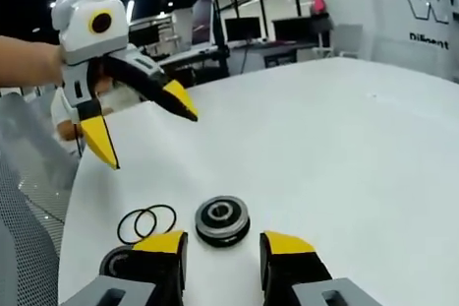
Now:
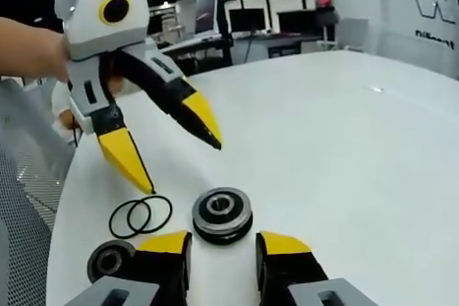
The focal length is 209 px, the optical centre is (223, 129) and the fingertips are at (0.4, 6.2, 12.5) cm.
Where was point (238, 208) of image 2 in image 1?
[236, 214]
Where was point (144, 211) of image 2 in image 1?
[150, 219]
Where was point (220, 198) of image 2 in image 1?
[220, 205]
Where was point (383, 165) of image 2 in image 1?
[376, 169]
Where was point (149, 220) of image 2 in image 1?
[155, 227]
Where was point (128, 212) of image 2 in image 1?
[135, 220]
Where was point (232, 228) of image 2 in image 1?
[231, 232]
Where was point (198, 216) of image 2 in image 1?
[200, 222]
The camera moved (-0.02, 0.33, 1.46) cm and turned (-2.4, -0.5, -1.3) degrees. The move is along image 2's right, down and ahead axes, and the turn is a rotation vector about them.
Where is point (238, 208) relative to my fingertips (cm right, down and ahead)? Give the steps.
Same point in image 1: (236, 214)
Lens distortion: small
With the camera's turn undone = (236, 214) rotated by (2.4, 0.5, 1.3) degrees = (236, 204)
Disparity in y = 204 − 208 = -4 px, too small to triangulate
Estimated depth ≈ 13.5 cm
Right of the camera ≈ 1.0 cm
Down from the camera ≈ 5.4 cm
From the fingertips = (right, down, depth) − fingertips = (1.0, 5.4, 13.5) − (0.4, 6.2, 12.5) = (0.6, -0.8, 1.0) cm
Between the fingers? maybe
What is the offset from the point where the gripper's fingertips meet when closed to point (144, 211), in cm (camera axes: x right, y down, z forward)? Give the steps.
Same point in image 1: (150, 219)
Lens distortion: too large to triangulate
Estimated depth ≈ 16.6 cm
Right of the camera ≈ -7.0 cm
Down from the camera ≈ 7.3 cm
From the fingertips = (right, down, depth) − fingertips = (-7.0, 7.3, 16.6) − (0.4, 6.2, 12.5) = (-7.4, 1.1, 4.1) cm
Between the fingers? no
